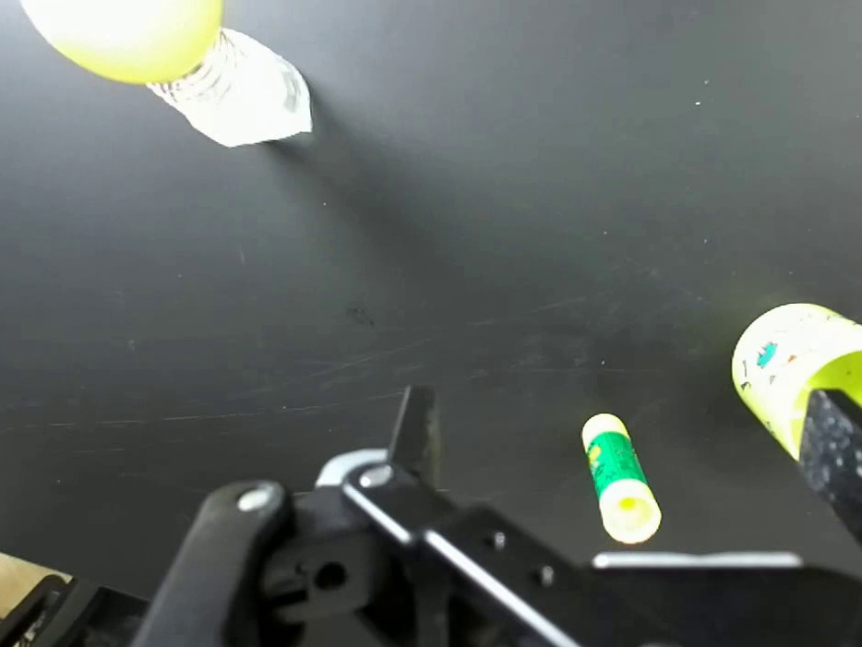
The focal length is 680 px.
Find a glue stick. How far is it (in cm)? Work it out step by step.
Pixel: (615, 462)
Edges: (594, 488), (641, 469)
Size in pixels = sqrt((641 - 594)^2 + (488 - 469)^2) = 51 px
Real size ≈ 2.9 cm
Depth = focal length * real size / size in pixels = 680 * 2.9 / 51 = 38.7 cm
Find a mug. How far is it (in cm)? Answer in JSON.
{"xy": [776, 355], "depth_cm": 40.1}
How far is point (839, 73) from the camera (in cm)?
41.0
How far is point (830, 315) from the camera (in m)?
0.422
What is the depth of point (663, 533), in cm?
50.1
